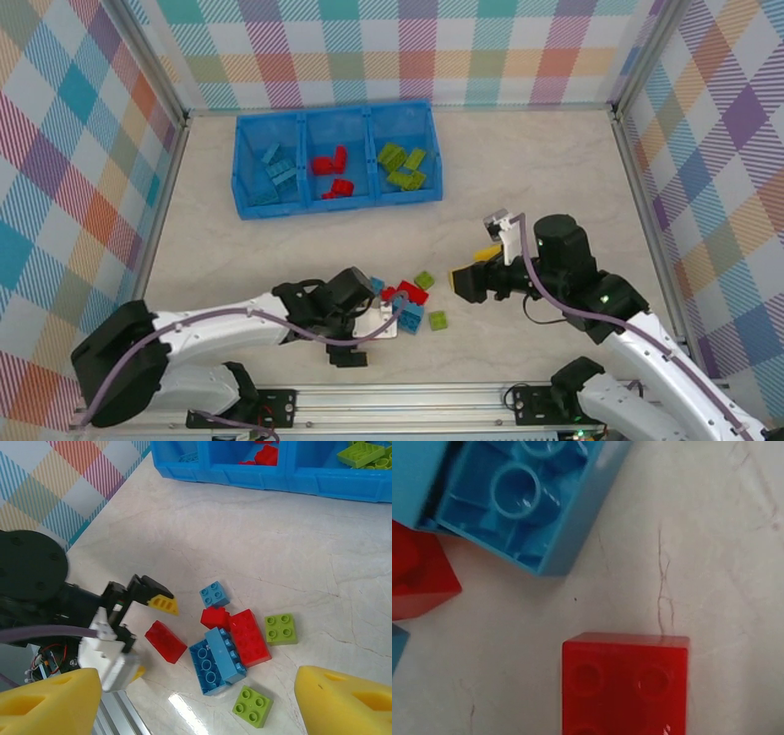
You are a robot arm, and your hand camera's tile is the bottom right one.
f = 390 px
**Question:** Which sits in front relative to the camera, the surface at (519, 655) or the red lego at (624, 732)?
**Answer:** red lego at (624, 732)

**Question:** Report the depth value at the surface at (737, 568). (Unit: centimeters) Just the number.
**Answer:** 10

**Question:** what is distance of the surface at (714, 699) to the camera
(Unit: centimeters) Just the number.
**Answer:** 11

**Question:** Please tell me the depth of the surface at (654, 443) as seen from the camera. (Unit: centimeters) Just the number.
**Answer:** 11

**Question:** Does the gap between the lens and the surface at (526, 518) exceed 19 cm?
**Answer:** no

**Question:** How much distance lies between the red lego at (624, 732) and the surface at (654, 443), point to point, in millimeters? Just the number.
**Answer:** 78

